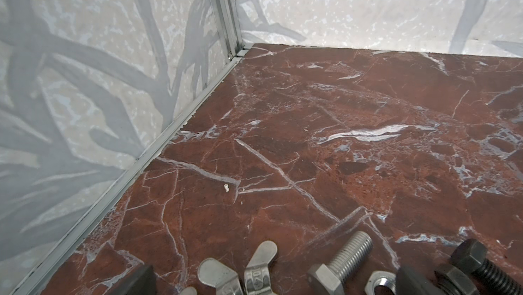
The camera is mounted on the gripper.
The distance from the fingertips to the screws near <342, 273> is 7.4 cm.
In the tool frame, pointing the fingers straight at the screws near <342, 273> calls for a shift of 4.2 cm to the right and 4.8 cm down.
